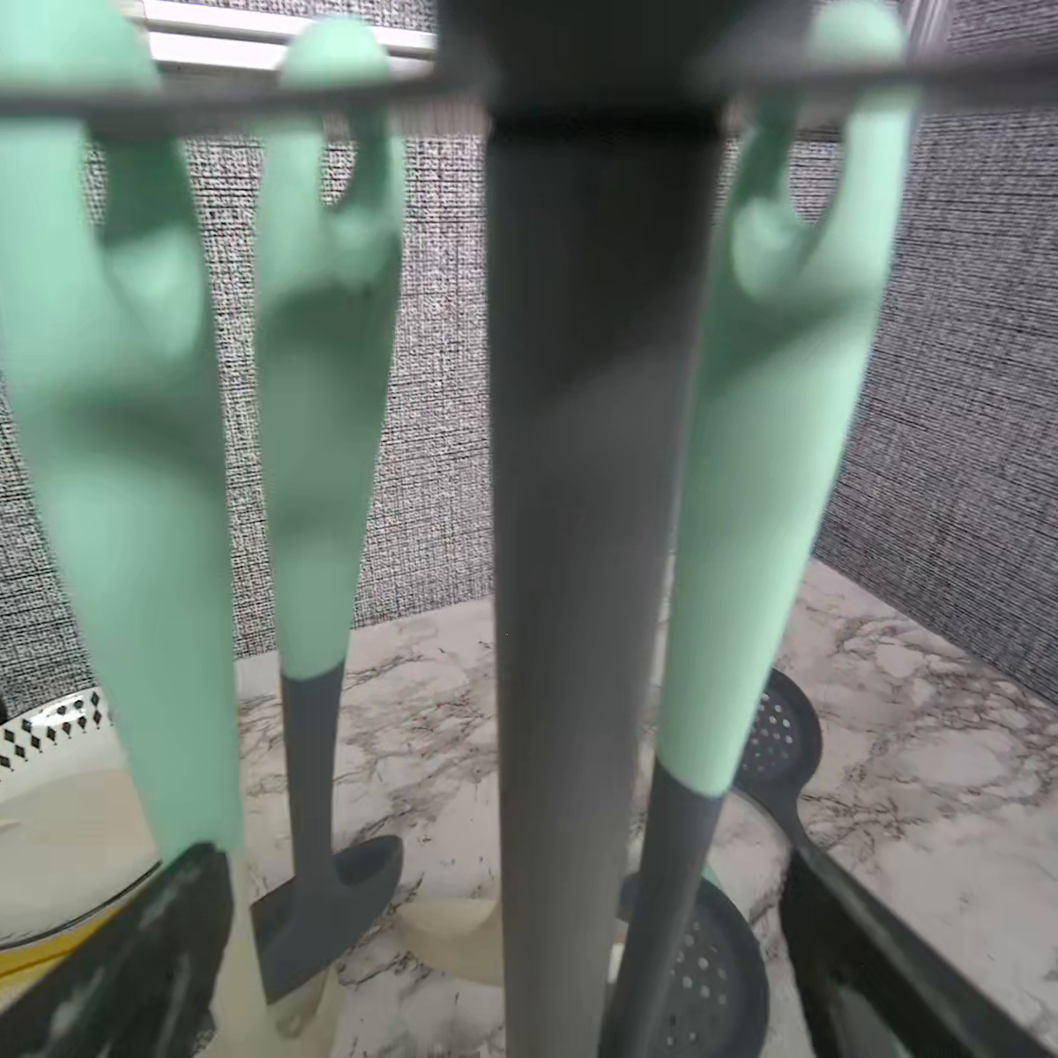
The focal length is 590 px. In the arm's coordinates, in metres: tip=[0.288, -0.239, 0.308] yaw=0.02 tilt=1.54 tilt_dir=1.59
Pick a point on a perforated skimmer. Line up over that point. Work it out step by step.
Perforated skimmer: pixel (707, 972)
Going straight down, the gripper lands: below the picture
Gap right in the picture ≈ 0.132 m
Gap up in the picture ≈ 0.126 m
Picture right, in the arm's axes = (cos(yaw), sin(yaw)) = (cos(0.02), sin(0.02)) = (1.000, 0.020)
Picture up, in the arm's axes = (-sin(yaw), cos(yaw)) = (-0.020, 1.000)
Move = gap right * picture right + gap up * picture up = 0.132 * (1.000, 0.020) + 0.126 * (-0.020, 1.000) = (0.129, 0.129) m
Target = tip + move = (0.288, -0.239) + (0.129, 0.129) = (0.417, -0.110) m
Distance to move = sqrt(0.129^2 + 0.129^2) = 0.182 m
Lined up before the move (within 0.02 m)? 0.182 >= 0.02, so no
